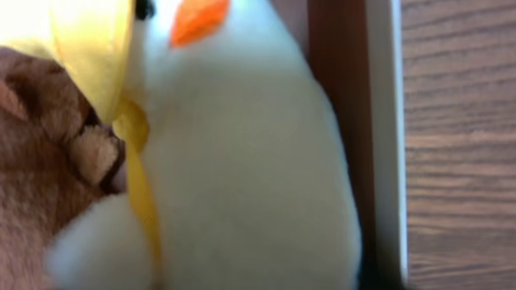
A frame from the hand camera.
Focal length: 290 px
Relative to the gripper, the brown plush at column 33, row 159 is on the left.
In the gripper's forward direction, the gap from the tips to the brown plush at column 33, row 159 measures 1.9 centimeters.
